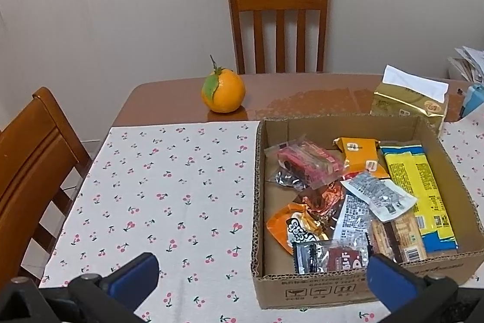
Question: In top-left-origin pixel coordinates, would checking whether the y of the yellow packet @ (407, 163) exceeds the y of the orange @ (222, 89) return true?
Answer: yes

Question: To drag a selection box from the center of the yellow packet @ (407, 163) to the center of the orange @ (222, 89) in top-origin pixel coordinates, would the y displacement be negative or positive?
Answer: negative

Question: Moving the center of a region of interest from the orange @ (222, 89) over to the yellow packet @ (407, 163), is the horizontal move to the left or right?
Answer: right

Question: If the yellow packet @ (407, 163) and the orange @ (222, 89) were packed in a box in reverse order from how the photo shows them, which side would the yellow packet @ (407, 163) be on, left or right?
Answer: left

